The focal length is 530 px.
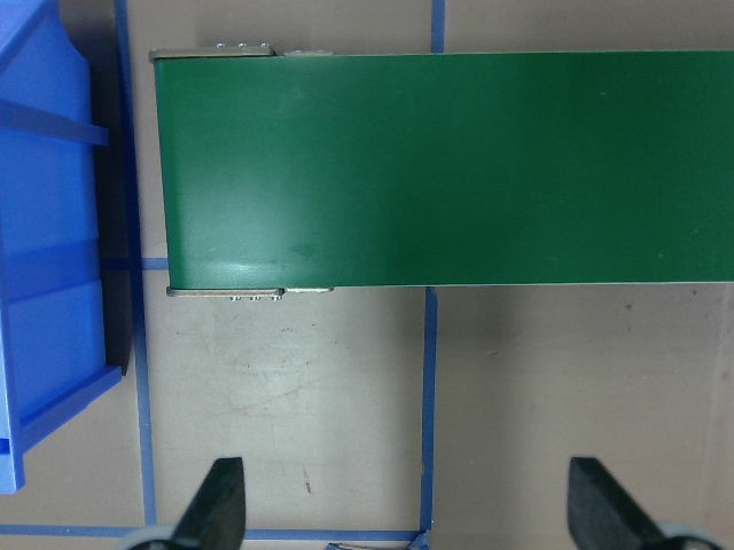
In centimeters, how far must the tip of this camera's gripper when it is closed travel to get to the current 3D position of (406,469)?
31.6

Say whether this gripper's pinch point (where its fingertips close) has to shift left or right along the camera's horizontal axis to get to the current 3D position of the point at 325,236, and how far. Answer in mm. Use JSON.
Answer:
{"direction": "left", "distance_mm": 43}

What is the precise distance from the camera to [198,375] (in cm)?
44.6

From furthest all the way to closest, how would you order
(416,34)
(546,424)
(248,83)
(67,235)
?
(546,424)
(416,34)
(67,235)
(248,83)

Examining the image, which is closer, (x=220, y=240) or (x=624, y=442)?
(x=220, y=240)

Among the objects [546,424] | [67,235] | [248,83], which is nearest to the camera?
[248,83]

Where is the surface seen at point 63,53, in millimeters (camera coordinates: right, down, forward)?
(-211, -154, 365)

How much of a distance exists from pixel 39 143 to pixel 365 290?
248 mm

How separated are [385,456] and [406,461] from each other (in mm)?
18

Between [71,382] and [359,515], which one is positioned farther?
[359,515]

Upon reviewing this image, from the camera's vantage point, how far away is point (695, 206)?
1.162 ft

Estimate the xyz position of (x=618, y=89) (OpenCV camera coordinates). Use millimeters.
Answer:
(161, -122, 345)

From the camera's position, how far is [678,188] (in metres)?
0.35

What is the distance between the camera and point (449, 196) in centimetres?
35.5

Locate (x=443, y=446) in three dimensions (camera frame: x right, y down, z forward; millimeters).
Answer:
(62, 144, 453)

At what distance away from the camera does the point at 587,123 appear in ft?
1.14

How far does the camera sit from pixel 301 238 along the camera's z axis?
1.177 feet

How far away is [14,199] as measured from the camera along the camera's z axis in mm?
317

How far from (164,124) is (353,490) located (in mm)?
330

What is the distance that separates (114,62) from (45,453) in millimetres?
332

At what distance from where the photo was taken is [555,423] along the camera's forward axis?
0.45 meters

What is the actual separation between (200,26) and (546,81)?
0.26 m

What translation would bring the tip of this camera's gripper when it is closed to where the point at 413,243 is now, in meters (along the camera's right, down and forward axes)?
(0.017, -0.080, 0.198)

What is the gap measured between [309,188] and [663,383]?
0.33 m

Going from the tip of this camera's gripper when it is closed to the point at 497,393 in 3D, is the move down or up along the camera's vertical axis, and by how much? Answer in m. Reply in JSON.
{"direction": "down", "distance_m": 0.040}

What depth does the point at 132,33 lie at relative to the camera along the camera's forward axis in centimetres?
40.4

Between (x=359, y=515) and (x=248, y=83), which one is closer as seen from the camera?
(x=248, y=83)
